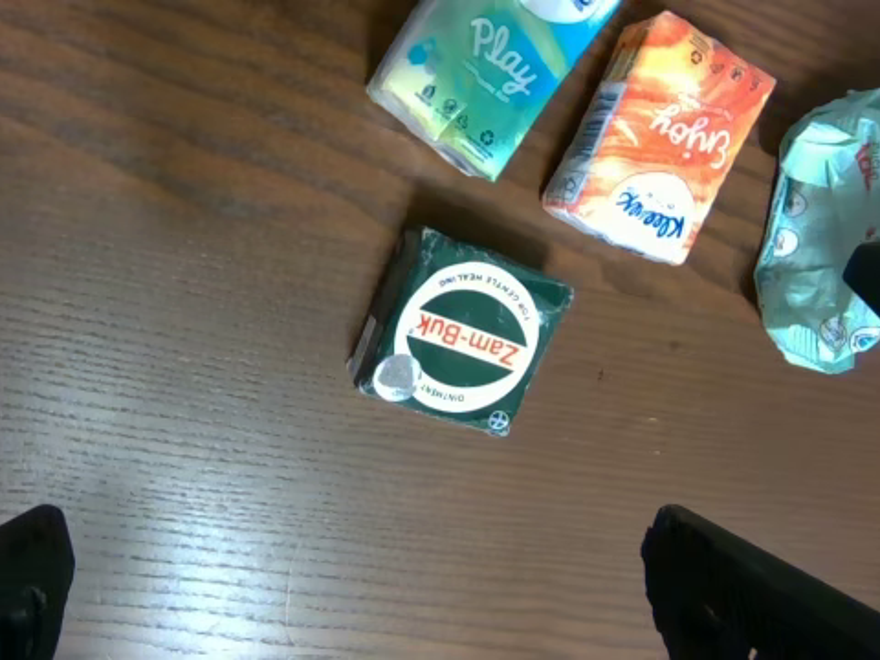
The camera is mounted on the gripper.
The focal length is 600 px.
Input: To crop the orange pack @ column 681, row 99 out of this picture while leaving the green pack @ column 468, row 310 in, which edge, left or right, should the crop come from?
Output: right
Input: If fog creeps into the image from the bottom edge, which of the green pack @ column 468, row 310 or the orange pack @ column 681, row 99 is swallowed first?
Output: the green pack
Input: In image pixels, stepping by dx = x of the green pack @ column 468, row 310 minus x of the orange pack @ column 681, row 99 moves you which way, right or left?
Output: left
